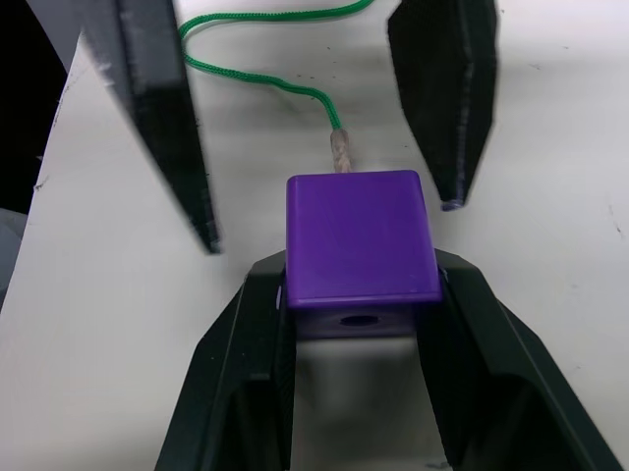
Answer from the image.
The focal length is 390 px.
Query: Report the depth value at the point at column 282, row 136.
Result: About 116 millimetres.
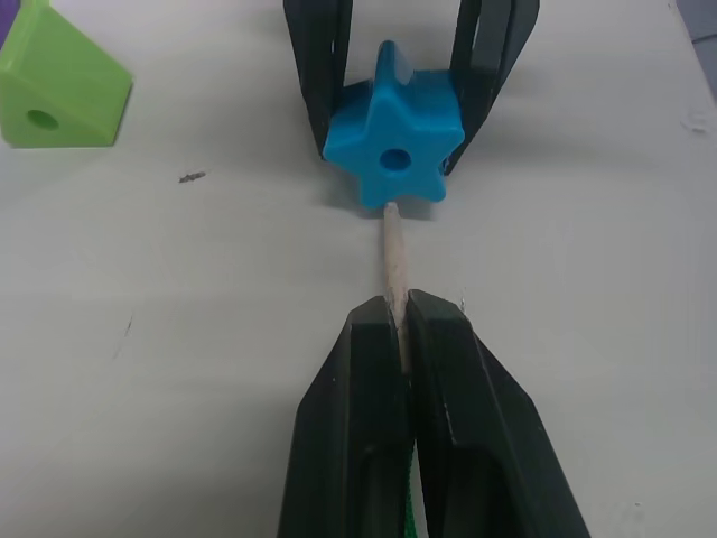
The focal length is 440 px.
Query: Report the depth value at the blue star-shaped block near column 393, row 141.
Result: About 96 millimetres.
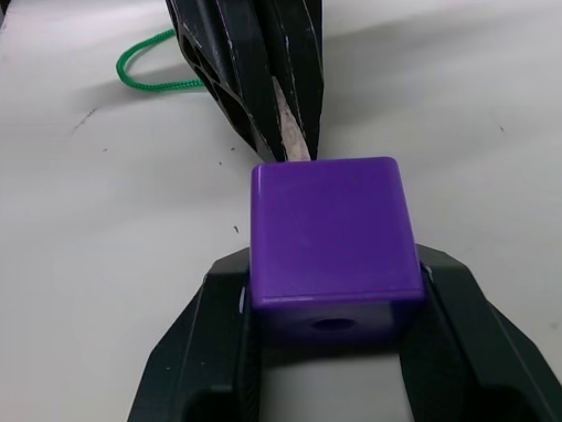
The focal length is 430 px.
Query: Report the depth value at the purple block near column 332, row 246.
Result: About 73 millimetres.
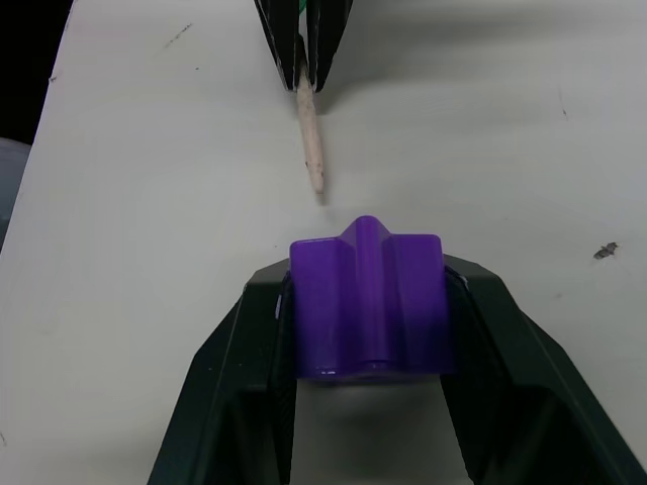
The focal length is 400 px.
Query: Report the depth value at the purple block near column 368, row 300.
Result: About 75 millimetres.
